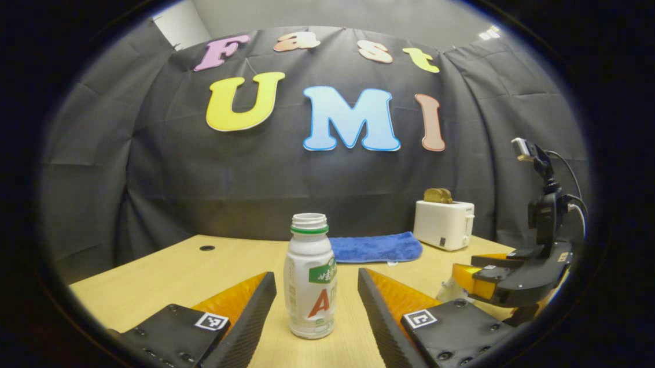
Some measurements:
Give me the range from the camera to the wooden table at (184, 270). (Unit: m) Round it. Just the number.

0.32

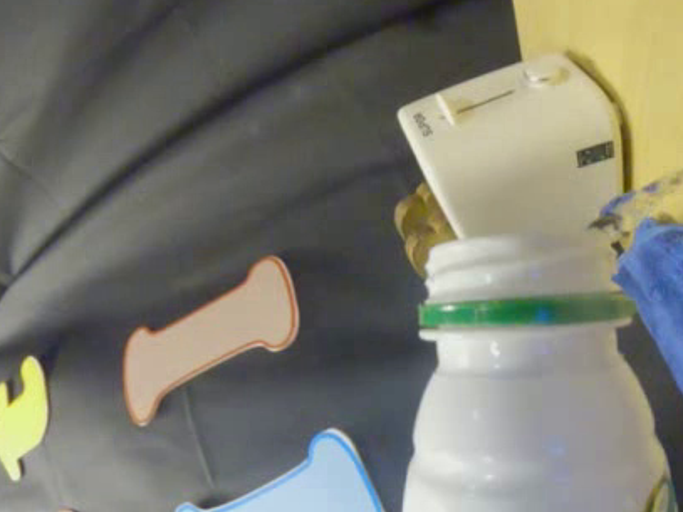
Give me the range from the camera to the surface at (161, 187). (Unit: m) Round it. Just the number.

0.67

